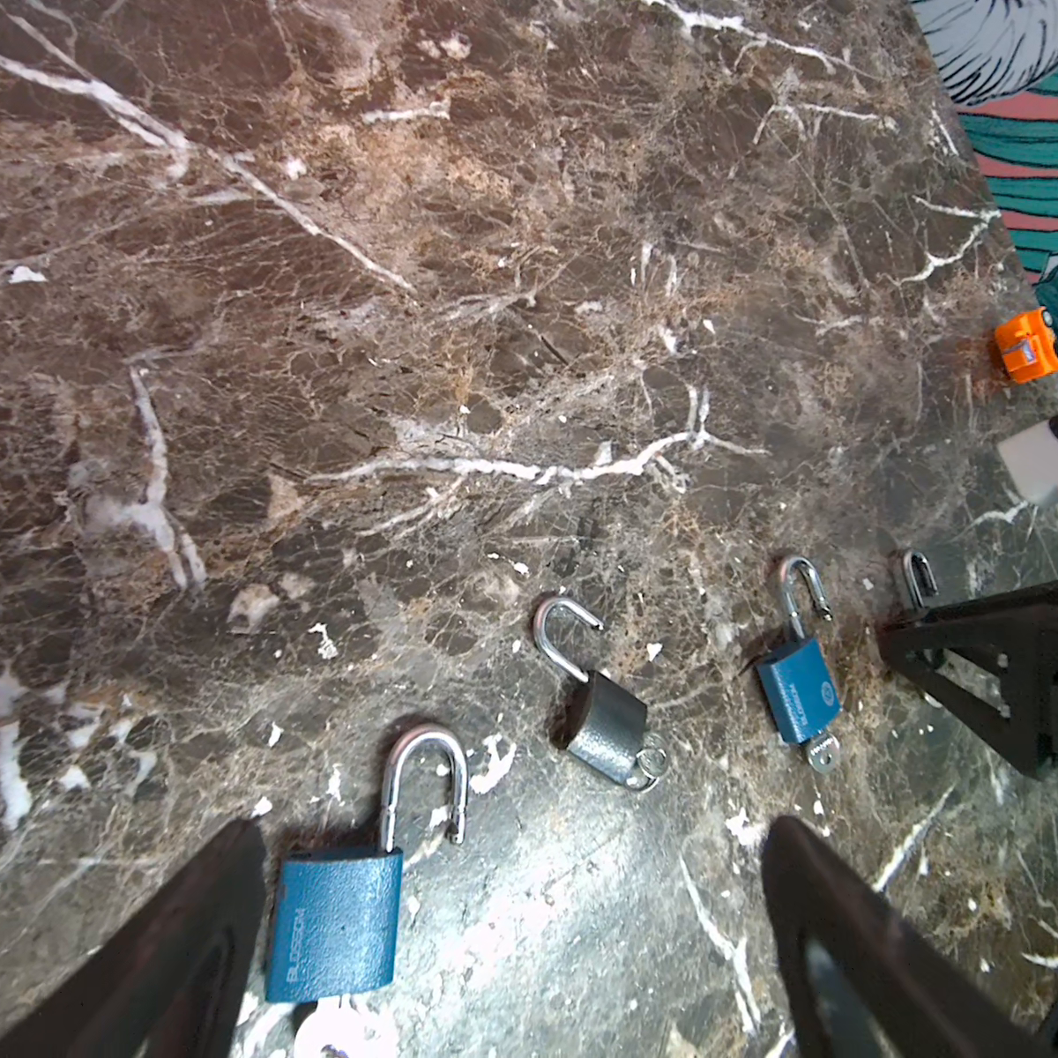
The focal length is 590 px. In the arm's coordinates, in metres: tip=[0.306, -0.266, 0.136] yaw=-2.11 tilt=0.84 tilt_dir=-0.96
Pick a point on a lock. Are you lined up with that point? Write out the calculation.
Lock: at (339, 890)
Where the gripper would land if lowered vertically: (351, 769)
Gap right in the picture ~ -0.003 m
Gap up in the picture ~ -0.031 m
Picture right, in the arm's axes = (cos(yaw), sin(yaw)) = (cos(-2.11), sin(-2.11)) = (-0.513, -0.858)
Picture up, in the arm's axes = (-sin(yaw), cos(yaw)) = (0.858, -0.513)
Move = gap right * picture right + gap up * picture up = -0.003 * (-0.513, -0.858) + (-0.031) * (0.858, -0.513) = (-0.025, 0.018) m
Target = tip + move = (0.306, -0.266) + (-0.025, 0.018) = (0.281, -0.248) m
Length of the move = sqrt((-0.025)**2 + 0.018**2) = 0.031 m
Lined up (within 0.02 m)? 0.031 >= 0.02, so no
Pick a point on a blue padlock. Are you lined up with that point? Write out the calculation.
Blue padlock: at (798, 681)
Where the gripper would land if lowered vertically: (351, 769)
Gap right in the picture ~ 0.195 m
Gap up in the picture ~ 0.027 m
Picture right, in the arm's axes = (cos(yaw), sin(yaw)) = (cos(-2.11), sin(-2.11)) = (-0.513, -0.858)
Picture up, in the arm's axes = (-sin(yaw), cos(yaw)) = (0.858, -0.513)
Move = gap right * picture right + gap up * picture up = 0.195 * (-0.513, -0.858) + 0.027 * (0.858, -0.513) = (-0.077, -0.181) m
Target = tip + move = (0.306, -0.266) + (-0.077, -0.181) = (0.229, -0.447) m
Length of the move = sqrt((-0.077)**2 + (-0.181)**2) = 0.197 m
Lined up (within 0.02 m)? 0.197 >= 0.02, so no
